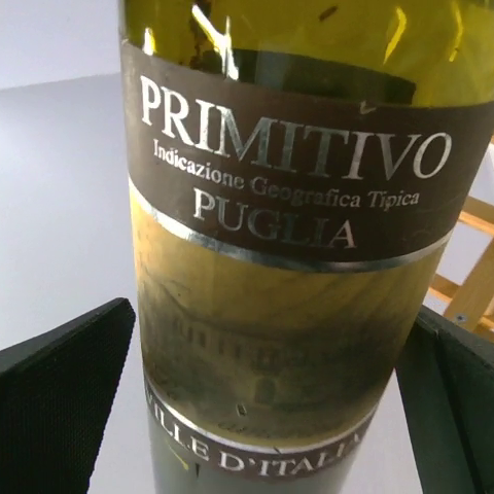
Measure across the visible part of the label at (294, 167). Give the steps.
True size ≈ 6.1 cm
Opposite edges: (128, 144), (468, 192)
Size in the image = √((468 - 128)² + (192 - 144)²) = 343 px
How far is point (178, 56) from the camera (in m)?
0.062
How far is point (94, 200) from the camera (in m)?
0.706
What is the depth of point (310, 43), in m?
0.057
